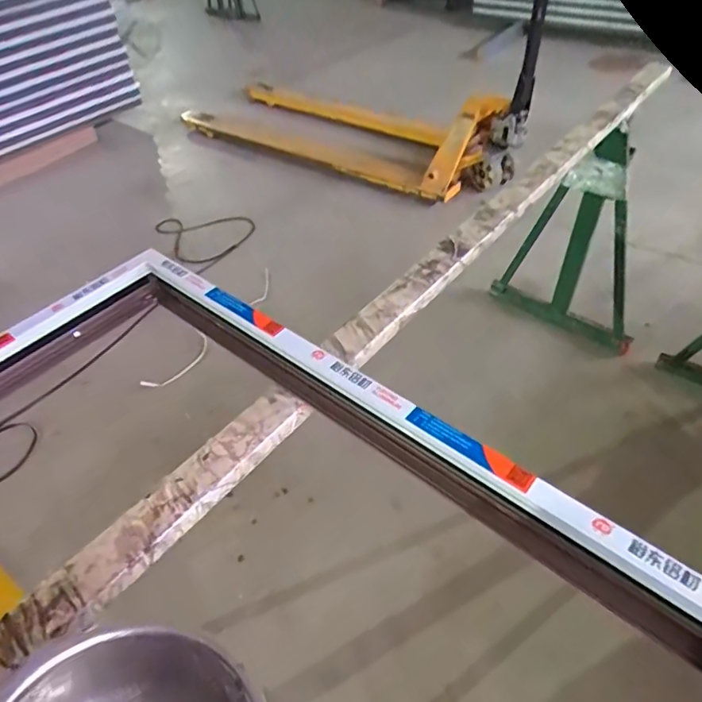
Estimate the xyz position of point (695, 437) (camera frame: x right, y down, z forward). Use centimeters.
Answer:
(107.1, 27.0, 162.3)

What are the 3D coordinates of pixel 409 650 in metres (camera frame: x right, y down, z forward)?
(0.136, 0.697, 1.213)

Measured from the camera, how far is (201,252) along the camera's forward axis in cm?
238.3

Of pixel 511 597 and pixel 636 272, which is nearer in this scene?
pixel 511 597

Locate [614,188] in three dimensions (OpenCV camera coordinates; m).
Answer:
(0.772, -0.476, 1.531)

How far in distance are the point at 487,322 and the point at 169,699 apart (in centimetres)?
175.9

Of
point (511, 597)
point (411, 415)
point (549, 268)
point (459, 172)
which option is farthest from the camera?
point (459, 172)

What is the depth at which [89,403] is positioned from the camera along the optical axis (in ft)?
5.716

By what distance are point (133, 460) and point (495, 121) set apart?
2192 mm

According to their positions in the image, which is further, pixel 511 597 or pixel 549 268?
pixel 549 268

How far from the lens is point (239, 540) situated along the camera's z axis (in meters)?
1.415

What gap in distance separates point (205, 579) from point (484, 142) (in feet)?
7.548

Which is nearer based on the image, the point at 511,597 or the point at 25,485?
the point at 511,597

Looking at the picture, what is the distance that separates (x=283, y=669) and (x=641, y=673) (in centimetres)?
77.4

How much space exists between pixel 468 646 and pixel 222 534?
684mm

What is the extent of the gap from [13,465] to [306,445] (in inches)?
36.13

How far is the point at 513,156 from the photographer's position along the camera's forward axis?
2.481m

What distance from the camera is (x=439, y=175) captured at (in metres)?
2.561

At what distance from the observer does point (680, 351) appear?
170.3 cm

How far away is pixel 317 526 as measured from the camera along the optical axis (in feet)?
4.731

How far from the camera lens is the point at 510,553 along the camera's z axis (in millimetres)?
1321

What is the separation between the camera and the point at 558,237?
5.766 ft

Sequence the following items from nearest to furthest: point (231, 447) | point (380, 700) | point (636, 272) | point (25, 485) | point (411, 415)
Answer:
1. point (411, 415)
2. point (231, 447)
3. point (380, 700)
4. point (25, 485)
5. point (636, 272)
